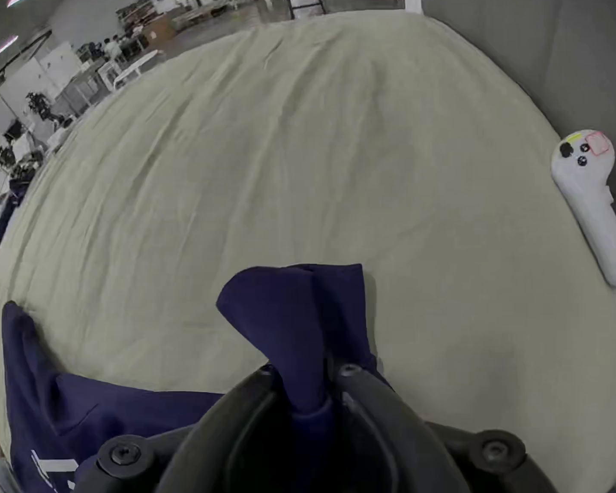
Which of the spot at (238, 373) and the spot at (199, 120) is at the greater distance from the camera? The spot at (199, 120)
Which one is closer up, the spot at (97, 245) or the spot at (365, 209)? The spot at (365, 209)
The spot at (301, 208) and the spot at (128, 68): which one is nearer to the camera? The spot at (301, 208)
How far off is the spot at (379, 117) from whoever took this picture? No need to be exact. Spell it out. Nineteen centimetres
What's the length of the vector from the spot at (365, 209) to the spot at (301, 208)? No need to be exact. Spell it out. Four centimetres
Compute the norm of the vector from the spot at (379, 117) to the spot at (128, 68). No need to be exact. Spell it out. One hundred sixty-eight centimetres
